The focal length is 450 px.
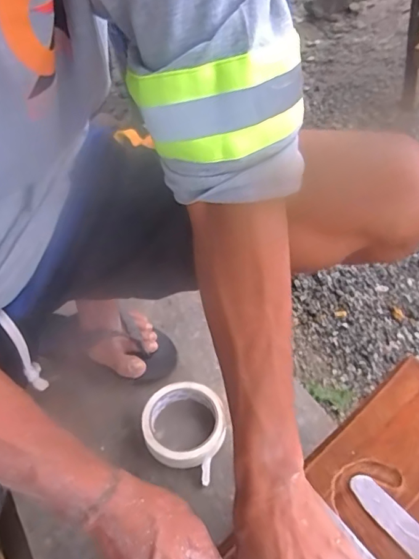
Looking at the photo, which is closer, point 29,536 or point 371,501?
point 371,501

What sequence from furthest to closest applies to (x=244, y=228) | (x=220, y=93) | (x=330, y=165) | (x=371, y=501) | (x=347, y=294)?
(x=347, y=294) → (x=371, y=501) → (x=330, y=165) → (x=244, y=228) → (x=220, y=93)

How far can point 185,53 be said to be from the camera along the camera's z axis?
22.1 cm

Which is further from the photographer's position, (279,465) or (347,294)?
(347,294)

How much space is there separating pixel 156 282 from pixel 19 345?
0.143 m

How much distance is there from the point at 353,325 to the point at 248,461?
74.0 centimetres

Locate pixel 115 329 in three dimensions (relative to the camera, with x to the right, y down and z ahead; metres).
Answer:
(-0.127, 0.068, 0.614)

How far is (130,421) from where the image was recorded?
56.8cm

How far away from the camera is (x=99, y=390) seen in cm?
58.8

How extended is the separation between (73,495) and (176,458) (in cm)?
20.6

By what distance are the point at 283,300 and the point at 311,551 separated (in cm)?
18.1

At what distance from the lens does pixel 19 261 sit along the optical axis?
0.401 meters

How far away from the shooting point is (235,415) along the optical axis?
34.6 cm

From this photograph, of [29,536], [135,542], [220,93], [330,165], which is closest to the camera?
[220,93]

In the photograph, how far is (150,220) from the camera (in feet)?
1.490

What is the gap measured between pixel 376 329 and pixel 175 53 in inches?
35.29

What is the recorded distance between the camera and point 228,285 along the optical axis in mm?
305

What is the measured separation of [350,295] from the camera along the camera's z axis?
105.4 cm

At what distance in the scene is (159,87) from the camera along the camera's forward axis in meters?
0.228

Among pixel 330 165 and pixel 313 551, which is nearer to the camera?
pixel 313 551

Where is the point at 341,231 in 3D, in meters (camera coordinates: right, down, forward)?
(0.106, -0.039, 0.366)

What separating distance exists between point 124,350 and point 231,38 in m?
0.466

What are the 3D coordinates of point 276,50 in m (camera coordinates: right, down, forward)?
(0.035, -0.120, 0.235)
